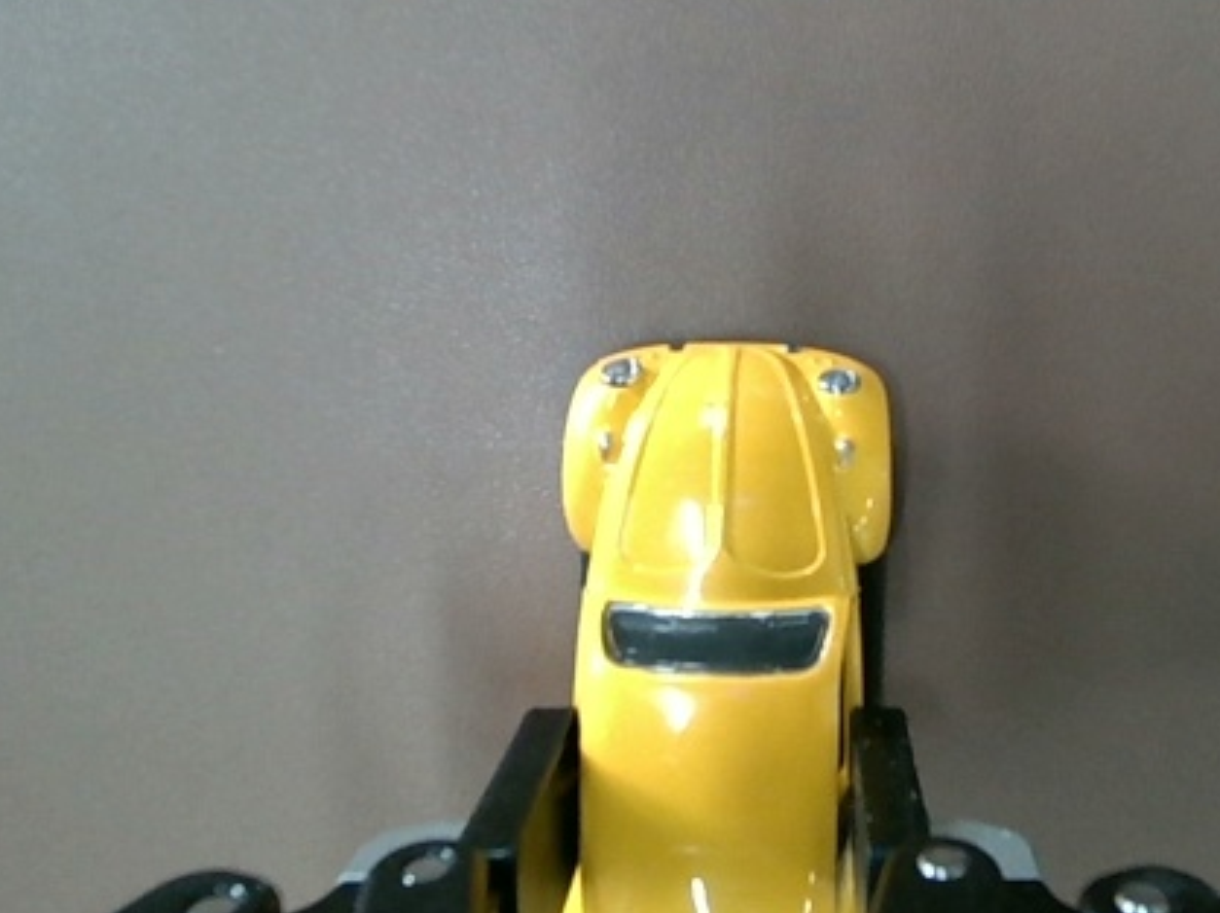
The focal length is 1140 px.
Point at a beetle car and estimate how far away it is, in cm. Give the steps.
Pixel: (725, 474)
Opposite edges: (576, 685), (862, 685)
Size in the image = 862 - 576 = 286 px
True size ≈ 3.8 cm
Distance from the camera = focal length * true size / size in the image = 1140 * 3.8 / 286 = 15.1 cm
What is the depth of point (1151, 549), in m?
0.174
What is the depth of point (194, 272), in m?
0.174
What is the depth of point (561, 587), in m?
0.174
